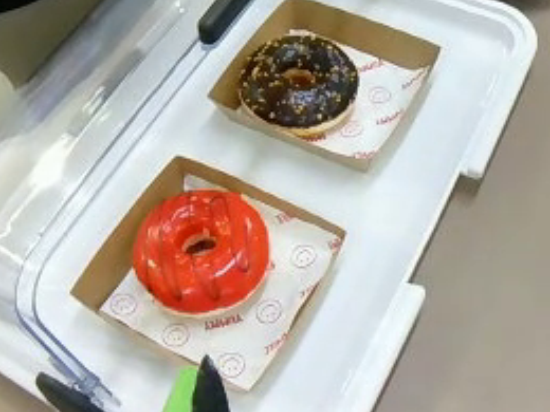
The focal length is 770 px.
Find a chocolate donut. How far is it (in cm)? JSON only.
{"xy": [297, 83], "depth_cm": 58.9}
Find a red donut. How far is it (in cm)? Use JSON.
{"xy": [199, 256], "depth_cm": 48.8}
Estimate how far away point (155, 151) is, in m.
0.570
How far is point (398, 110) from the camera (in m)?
0.599
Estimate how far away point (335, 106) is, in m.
0.579
